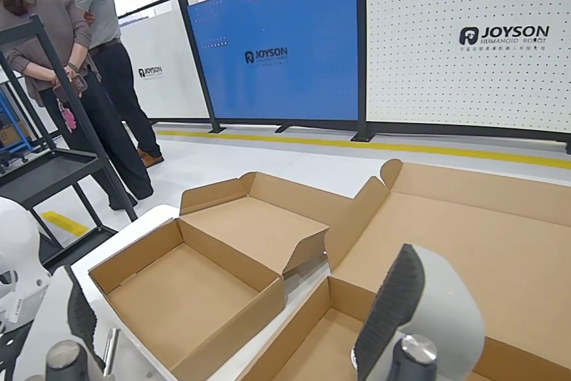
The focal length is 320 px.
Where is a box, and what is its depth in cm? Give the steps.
Position in the image: (190, 295)
Opposite edges: (136, 335), (232, 248)
Size in pixels = sqrt((232 - 136)**2 + (335 - 248)**2) = 130 px
Physical size ~ 21.4 cm
Depth = focal length * physical size / size in pixels = 320 * 21.4 / 130 = 52.7 cm
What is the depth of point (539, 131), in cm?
152.6
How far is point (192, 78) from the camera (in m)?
2.78
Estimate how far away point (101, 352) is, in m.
0.51
